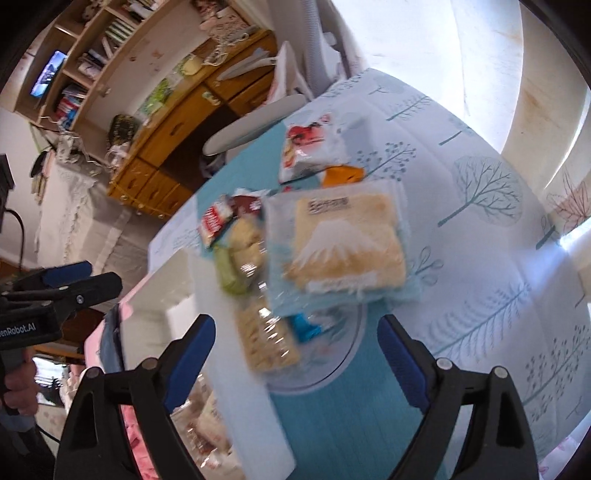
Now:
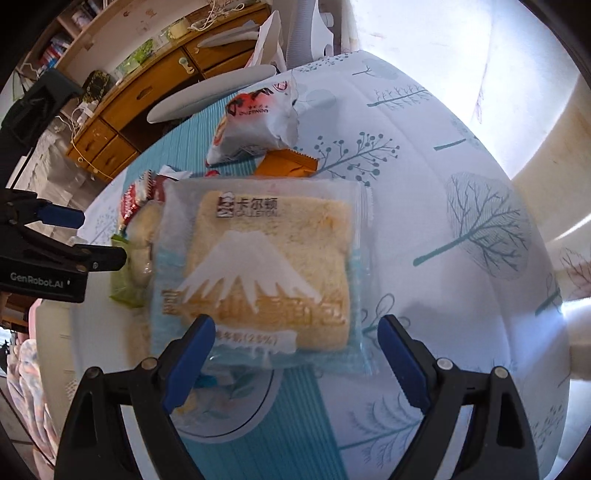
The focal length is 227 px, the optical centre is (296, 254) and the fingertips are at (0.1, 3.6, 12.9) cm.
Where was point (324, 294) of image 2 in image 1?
[387, 248]
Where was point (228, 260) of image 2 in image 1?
[325, 238]
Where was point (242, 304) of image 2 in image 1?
[339, 262]
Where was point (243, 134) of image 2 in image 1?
[310, 158]
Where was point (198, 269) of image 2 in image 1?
[306, 247]
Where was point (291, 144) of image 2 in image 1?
[344, 161]
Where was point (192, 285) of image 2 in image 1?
[304, 257]
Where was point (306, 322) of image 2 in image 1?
[380, 265]
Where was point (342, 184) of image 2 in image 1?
[383, 182]
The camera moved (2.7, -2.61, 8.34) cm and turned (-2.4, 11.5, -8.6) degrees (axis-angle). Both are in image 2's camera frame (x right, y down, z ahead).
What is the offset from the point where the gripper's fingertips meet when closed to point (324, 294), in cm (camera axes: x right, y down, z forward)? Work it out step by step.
Match in image 1: (387, 248)
Lens distortion: small
With the camera's turn undone = (387, 248) rotated by (2.4, -11.5, 8.6) degrees = (338, 249)
Disparity in y = 249 - 294 = -45 px
Pixels from centre = 249 - 254 = -5 px
Depth = (focal length * move down - pixels from centre * move ahead) / disparity = (227 * (-2.61) - (-5) * 8.34) / (-45) = (-592.47 - (-41.7)) / (-45) = -550.77 / (-45) = 12.2 cm
Right of the camera = (x - centre x) * depth / focal length = (324 - 296) * 12.2 / 227 = 1.5 cm
Down from the camera = (y - centre y) * depth / focal length = (294 - 254) * 12.2 / 227 = 2.1 cm
From the fingertips = (right, down, depth) - fingertips = (1.5, 2.1, 12.2) - (0.1, 3.6, 12.9) = (1.4, -1.5, -0.7) cm
Between the fingers? maybe
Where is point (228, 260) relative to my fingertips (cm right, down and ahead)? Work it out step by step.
Match in image 1: (325, 238)
Lens distortion: small
With the camera's turn undone = (325, 238) rotated by (2.4, -11.5, 8.6) degrees = (282, 230)
Disparity in x = 282 - 228 = 54 px
Pixels from centre = 282 - 296 = -14 px
Depth = (focal length * move right - pixels from centre * move ahead) / disparity = (227 * 2.7 - (-14) * 8.34) / 54 = (612.9 - (-116.76)) / 54 = 729.66 / 54 = 13.5 cm
Right of the camera ≈ -4.2 cm
Down from the camera ≈ 0.4 cm
From the fingertips = (right, down, depth) - fingertips = (-4.2, 0.4, 13.5) - (0.1, 3.6, 12.9) = (-4.3, -3.2, 0.6) cm
Between the fingers? no
